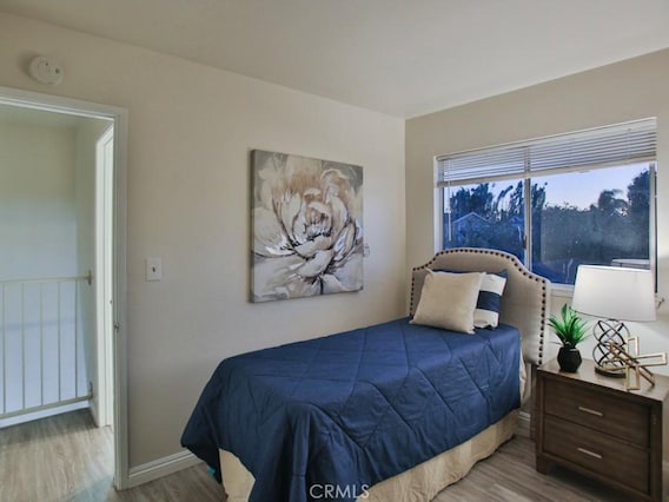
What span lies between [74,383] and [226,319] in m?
1.80

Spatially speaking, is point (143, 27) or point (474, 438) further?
point (474, 438)

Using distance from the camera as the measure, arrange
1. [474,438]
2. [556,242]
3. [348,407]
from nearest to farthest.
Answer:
[348,407] → [474,438] → [556,242]

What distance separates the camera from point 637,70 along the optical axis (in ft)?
8.34

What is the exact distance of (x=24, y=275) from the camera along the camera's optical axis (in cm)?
330

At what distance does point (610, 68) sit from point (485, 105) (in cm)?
83

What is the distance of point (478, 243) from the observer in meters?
3.46

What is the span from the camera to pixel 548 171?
3017mm

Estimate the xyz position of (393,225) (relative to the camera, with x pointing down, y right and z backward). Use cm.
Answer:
(-23, 53, -374)

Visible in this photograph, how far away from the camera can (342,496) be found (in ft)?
5.13

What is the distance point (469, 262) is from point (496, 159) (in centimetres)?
85

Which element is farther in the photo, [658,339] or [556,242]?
[556,242]

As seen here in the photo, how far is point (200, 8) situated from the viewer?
1.90 metres

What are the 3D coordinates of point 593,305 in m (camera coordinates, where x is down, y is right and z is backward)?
(0.30, 1.40, -2.29)

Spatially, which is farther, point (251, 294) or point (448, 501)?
point (251, 294)

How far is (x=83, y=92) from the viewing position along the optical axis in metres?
2.10

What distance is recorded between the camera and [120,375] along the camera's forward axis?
2.23 meters

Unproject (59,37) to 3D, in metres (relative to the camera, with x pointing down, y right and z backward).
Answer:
(-1.08, -1.39, -2.02)

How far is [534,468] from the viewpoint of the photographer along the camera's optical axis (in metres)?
2.50

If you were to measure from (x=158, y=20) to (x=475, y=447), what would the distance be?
9.47ft

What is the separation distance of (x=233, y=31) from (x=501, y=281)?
7.58 ft

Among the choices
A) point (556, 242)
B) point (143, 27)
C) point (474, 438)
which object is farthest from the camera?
point (556, 242)

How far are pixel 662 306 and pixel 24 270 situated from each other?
4.54 m
